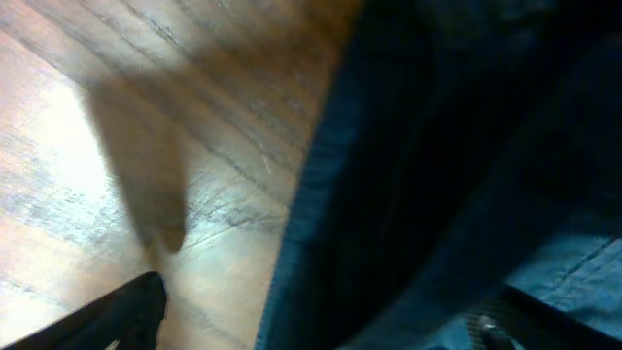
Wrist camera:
Input: Let me know the depth of the point at (256, 269). (Unit: cm) Roughly is fine.
Output: 12
Input: How far off is the point at (20, 100) from whoever took this picture in cm? Roughly is fine.
Output: 8
Input: Please tell me the depth of the point at (344, 112) as seen from the camera. (Unit: cm) Roughly is fine.
Output: 9
